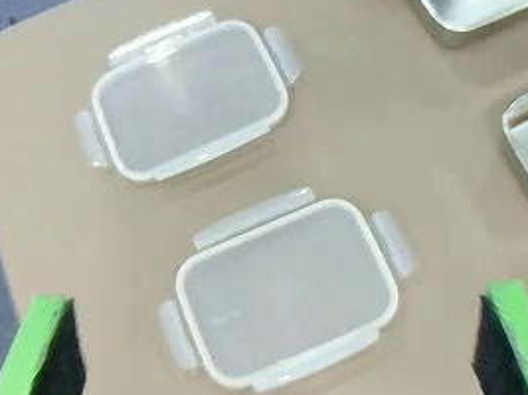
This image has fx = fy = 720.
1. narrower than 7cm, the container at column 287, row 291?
no
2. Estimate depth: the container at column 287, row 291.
64.5cm
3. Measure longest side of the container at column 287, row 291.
23.9cm
